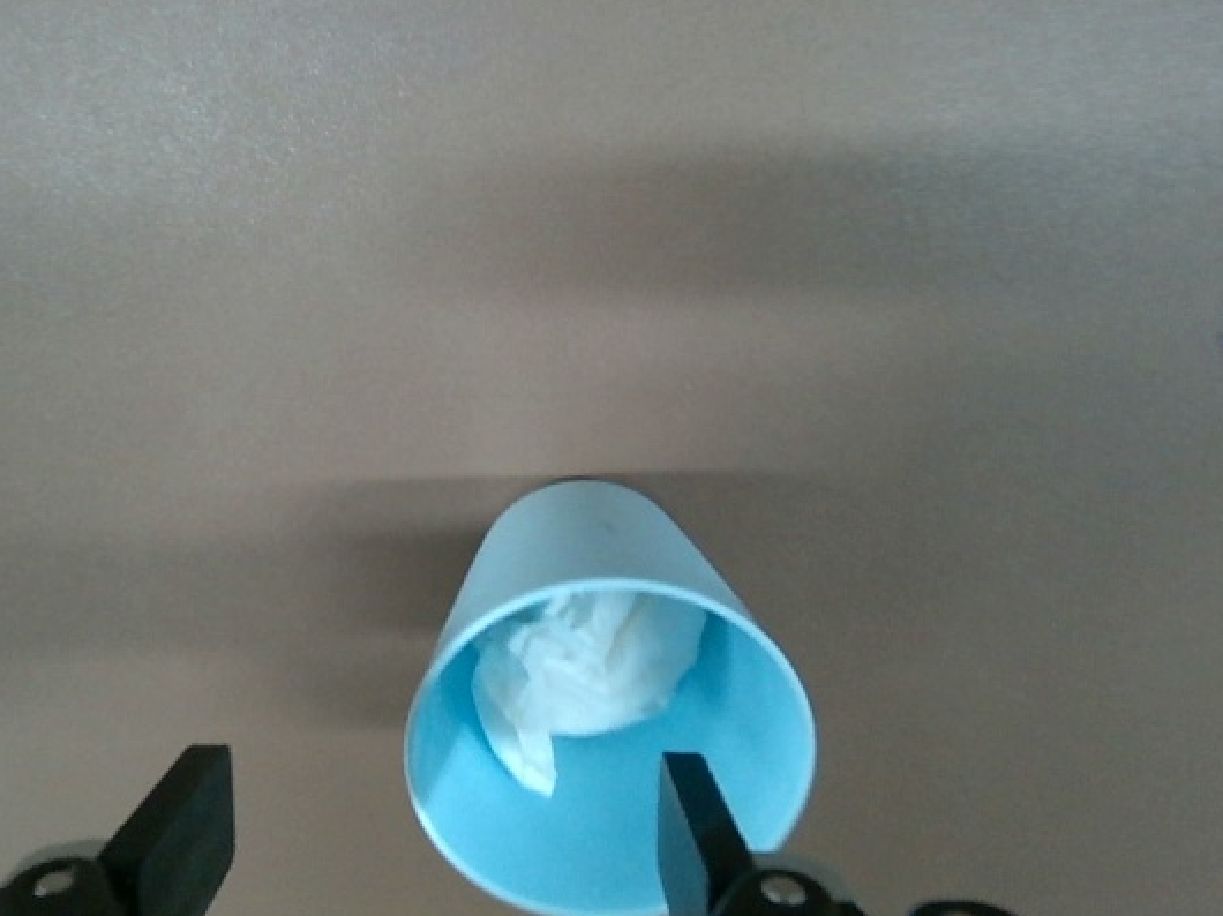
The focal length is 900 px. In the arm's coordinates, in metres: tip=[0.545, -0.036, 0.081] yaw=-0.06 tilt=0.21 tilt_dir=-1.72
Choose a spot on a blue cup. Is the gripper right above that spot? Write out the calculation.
Blue cup: pixel (568, 857)
Where the gripper would land: (455, 725)
Error right in the image ≈ 0.024 m
Error up in the image ≈ -0.029 m
Image right, in the arm's axes = (cos(yaw), sin(yaw)) = (cos(-0.06), sin(-0.06)) = (0.998, -0.060)
Image up, in the arm's axes = (-sin(yaw), cos(yaw)) = (0.060, 0.998)
Move = error right · image right + error up · image up = 0.024 · (0.998, -0.060) + (-0.029) · (0.060, 0.998) = (0.022, -0.030) m
Target = tip + move = (0.545, -0.036) + (0.022, -0.030) = (0.567, -0.066) m
Length of the move = √(0.022² + (-0.030)²) = 0.037 m
Lined up (within 0.02 m)? 0.037 ≥ 0.02, so no
